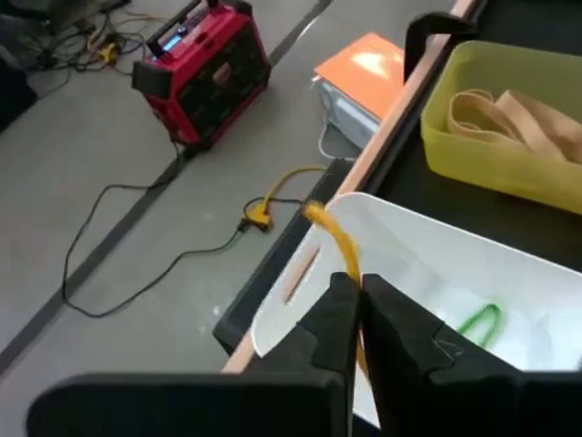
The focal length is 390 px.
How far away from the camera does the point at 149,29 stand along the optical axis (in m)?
2.258

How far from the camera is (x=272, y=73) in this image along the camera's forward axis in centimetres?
182.7

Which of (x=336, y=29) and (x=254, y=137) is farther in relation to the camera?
(x=336, y=29)

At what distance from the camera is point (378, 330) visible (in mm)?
80

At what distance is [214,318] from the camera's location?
126.7cm

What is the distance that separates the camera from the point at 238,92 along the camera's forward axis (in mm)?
1649

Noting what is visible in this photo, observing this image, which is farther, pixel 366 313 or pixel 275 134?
pixel 275 134

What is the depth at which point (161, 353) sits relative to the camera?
1251mm

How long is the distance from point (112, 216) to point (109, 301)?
1.191 feet

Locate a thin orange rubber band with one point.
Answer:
[351,253]

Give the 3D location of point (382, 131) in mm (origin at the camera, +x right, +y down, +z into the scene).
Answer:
(98, -93, 414)

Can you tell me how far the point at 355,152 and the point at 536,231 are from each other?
1169mm

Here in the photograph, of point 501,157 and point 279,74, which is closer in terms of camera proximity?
point 501,157

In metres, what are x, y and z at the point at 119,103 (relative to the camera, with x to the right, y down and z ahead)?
(-0.822, -0.553, 1.964)

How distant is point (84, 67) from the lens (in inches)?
86.67

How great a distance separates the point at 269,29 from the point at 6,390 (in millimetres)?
1851

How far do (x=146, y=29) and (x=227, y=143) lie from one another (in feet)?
3.647

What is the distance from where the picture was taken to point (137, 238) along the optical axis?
1513 mm
